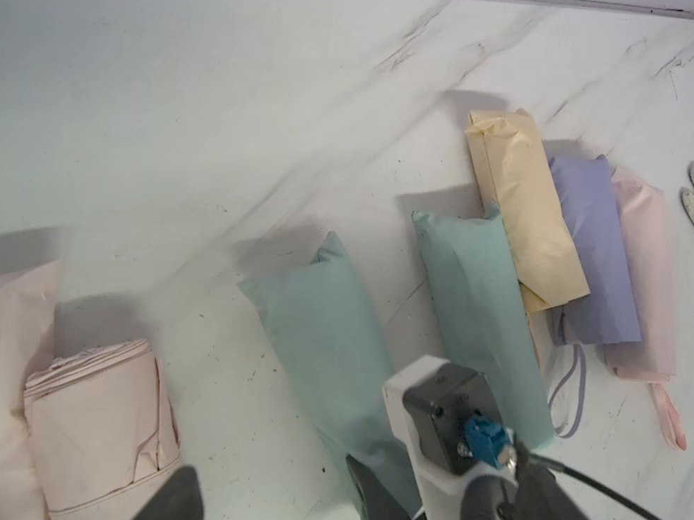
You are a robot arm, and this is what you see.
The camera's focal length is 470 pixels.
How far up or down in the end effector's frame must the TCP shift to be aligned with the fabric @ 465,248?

down: 8.8 cm

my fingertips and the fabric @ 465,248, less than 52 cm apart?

yep

